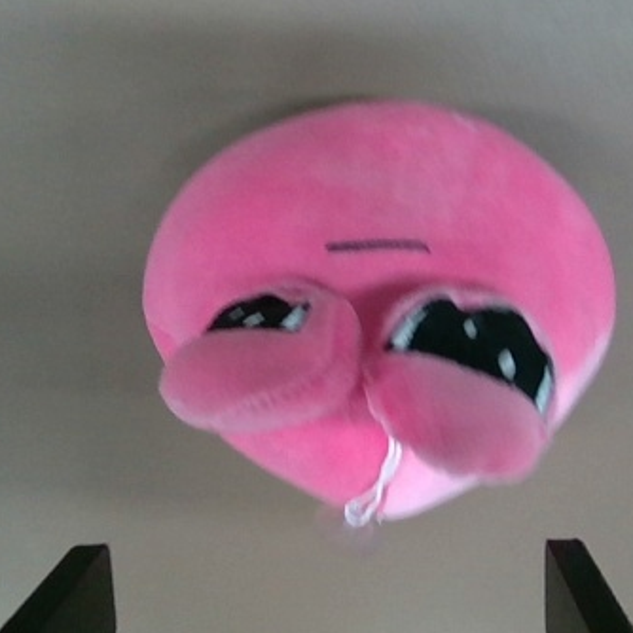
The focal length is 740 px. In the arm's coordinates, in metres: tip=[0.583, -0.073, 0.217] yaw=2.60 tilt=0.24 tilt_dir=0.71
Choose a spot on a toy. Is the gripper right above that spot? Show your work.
Toy: pixel (374, 306)
Going straight down, the gripper lands at: (357, 402)
Offset right in the image ≈ 0.004 m
Offset up in the image ≈ 0.025 m
Image right, in the arm's axes = (cos(yaw), sin(yaw)) = (cos(2.60), sin(2.60)) = (-0.857, 0.516)
Image up, in the arm's axes = (-sin(yaw), cos(yaw)) = (-0.516, -0.857)
Move = offset right · image right + offset up · image up = 0.004 · (-0.857, 0.516) + 0.025 · (-0.516, -0.857) = (-0.016, -0.019) m
Goal = tip + move = (0.583, -0.073) + (-0.016, -0.019) = (0.567, -0.092) m
Length of the move = √((-0.016)² + (-0.019)²) = 0.025 m
Lined up (within 0.02 m)? 0.025 ≥ 0.02, so no
